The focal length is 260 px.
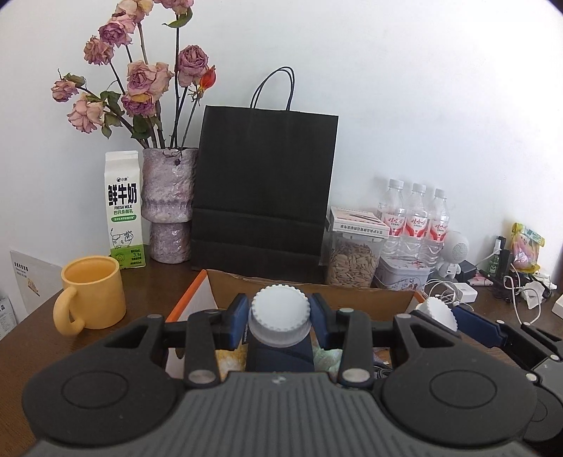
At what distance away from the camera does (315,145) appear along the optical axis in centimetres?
45.0

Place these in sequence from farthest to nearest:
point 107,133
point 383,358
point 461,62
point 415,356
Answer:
point 461,62 → point 107,133 → point 383,358 → point 415,356

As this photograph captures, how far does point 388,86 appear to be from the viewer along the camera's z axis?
514 mm

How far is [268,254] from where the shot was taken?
0.505 metres

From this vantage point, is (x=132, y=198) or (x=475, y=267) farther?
(x=475, y=267)

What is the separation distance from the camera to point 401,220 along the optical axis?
54.8 centimetres

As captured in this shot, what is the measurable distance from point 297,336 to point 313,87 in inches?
21.47

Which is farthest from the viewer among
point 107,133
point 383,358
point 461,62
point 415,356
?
point 461,62

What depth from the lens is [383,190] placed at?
57.9cm

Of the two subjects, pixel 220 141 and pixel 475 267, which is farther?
pixel 475 267

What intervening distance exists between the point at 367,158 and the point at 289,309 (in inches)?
20.09

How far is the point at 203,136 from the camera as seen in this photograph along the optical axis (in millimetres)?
460

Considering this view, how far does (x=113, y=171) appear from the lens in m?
0.412

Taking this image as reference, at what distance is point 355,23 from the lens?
0.472 metres

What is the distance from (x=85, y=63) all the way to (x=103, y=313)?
72.2 cm

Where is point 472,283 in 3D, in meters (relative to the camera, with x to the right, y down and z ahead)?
(0.513, 0.143, 0.560)

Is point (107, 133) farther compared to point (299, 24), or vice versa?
point (299, 24)

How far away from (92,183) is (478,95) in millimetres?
1092

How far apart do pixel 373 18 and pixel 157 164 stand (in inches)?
23.88

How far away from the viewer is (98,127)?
0.386 m

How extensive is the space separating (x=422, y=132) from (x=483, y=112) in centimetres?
23.0

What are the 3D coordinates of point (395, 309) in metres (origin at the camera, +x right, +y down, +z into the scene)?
(0.181, 0.127, 0.375)

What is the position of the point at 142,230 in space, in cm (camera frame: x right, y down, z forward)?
(-32.6, 0.3, 55.9)
